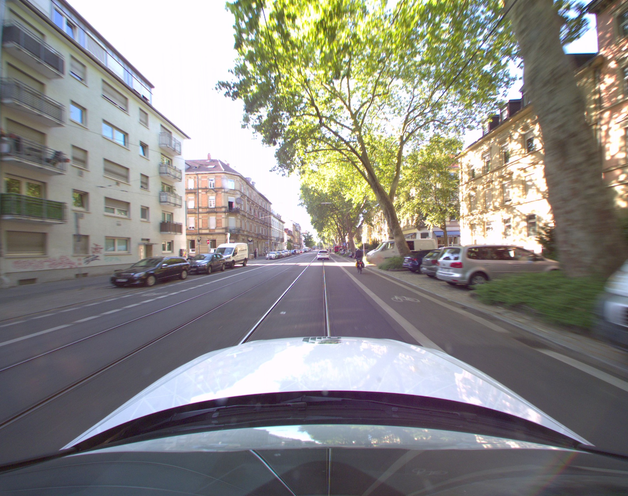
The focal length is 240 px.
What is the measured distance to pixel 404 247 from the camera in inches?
676

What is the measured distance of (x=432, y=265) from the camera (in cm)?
1112

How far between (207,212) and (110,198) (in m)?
24.2

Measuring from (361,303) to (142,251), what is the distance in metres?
21.2

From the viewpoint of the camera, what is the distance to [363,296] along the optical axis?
781 centimetres

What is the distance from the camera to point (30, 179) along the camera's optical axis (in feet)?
41.6

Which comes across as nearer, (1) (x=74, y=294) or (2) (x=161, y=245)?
(1) (x=74, y=294)

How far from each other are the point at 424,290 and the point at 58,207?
1904 cm

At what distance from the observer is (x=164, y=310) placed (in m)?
6.43

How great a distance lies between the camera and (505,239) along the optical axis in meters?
21.6

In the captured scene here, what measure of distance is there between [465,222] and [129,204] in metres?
33.7

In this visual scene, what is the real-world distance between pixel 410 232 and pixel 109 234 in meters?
43.2

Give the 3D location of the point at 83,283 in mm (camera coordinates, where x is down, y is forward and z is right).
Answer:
(1876, 13017, -12402)

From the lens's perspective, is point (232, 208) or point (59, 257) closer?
point (59, 257)

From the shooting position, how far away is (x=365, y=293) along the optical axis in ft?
27.5

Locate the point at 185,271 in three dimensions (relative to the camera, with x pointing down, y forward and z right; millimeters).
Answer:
(1448, 15198, -8113)

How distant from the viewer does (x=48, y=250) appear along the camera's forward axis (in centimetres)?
1342

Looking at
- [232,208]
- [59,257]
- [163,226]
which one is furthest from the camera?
[232,208]

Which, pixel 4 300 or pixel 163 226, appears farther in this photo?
pixel 163 226

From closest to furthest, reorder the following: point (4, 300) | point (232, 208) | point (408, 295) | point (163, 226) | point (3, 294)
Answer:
point (408, 295), point (4, 300), point (3, 294), point (163, 226), point (232, 208)

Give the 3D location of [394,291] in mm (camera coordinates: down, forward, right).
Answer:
(1629, 8984, 3081)

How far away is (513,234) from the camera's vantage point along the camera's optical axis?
20555 millimetres

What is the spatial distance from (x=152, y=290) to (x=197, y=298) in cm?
428
